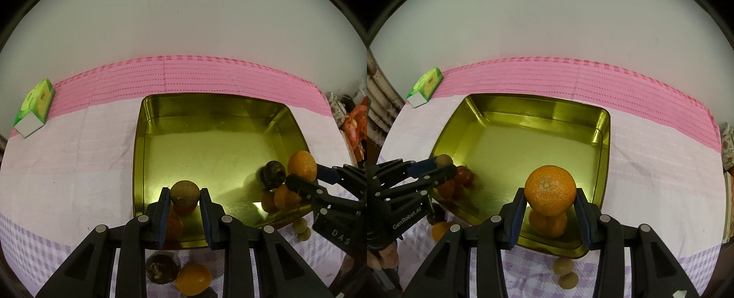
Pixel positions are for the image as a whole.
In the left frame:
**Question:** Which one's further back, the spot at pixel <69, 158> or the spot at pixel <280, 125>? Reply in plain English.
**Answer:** That's the spot at pixel <280, 125>.

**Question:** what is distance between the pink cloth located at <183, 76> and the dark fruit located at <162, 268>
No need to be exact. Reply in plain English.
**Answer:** ~32 cm

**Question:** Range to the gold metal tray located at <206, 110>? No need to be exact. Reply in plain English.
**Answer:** Looks like 21 cm.

